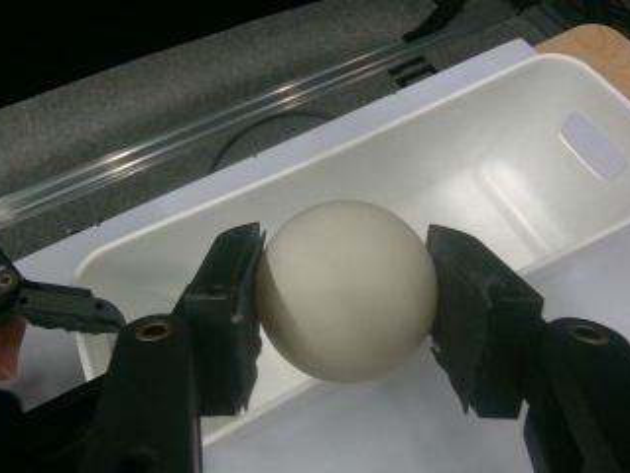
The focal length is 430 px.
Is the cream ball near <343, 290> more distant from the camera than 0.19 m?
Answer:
No
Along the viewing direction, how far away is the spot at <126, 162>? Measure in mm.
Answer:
1179 mm
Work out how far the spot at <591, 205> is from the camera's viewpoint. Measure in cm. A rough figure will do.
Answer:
25 cm
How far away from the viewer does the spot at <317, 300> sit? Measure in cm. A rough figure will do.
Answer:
8 cm
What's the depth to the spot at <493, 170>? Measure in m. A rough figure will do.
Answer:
0.30 m
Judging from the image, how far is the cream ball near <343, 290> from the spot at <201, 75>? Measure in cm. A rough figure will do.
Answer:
135 cm
